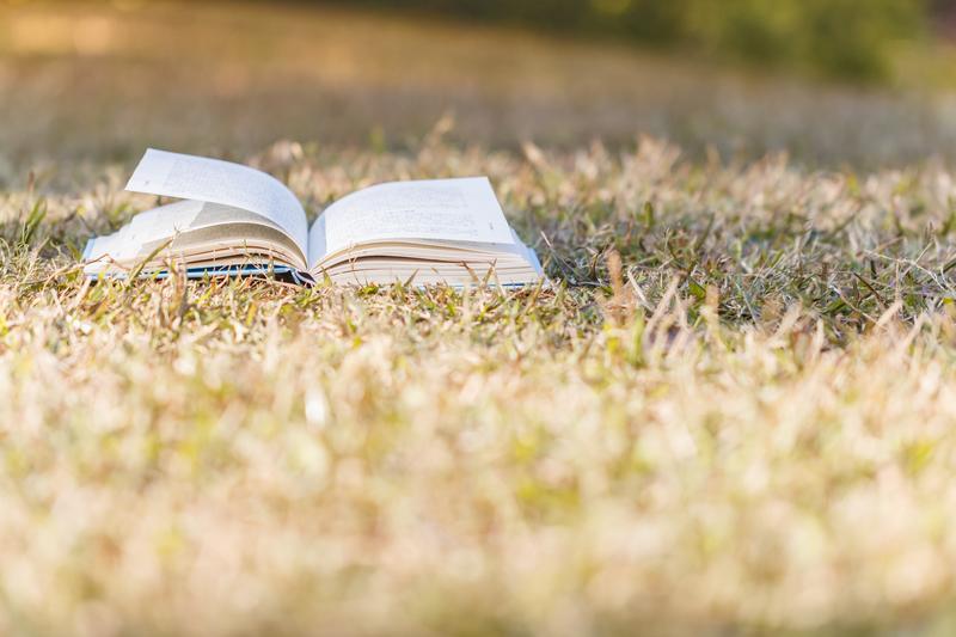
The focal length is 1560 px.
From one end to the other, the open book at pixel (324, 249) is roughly 26.7 centimetres.
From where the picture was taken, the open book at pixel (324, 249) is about 96.0 centimetres away.
